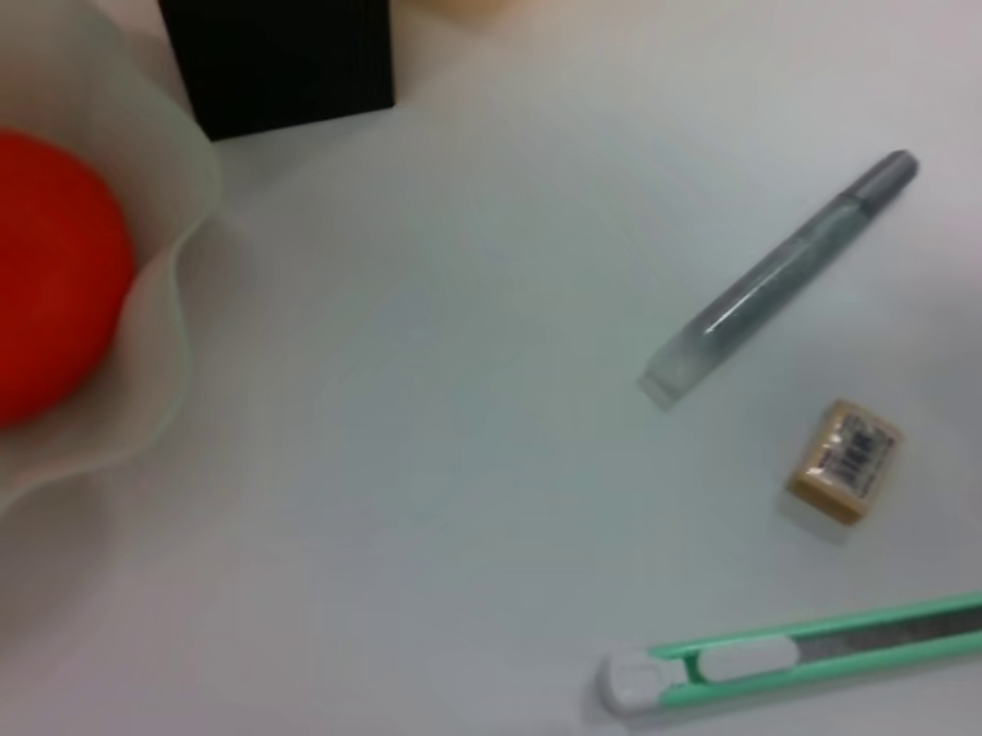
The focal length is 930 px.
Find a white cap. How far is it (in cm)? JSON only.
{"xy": [632, 681], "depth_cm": 25.4}
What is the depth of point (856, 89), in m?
0.366
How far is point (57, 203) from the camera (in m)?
0.259
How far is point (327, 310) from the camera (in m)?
0.308
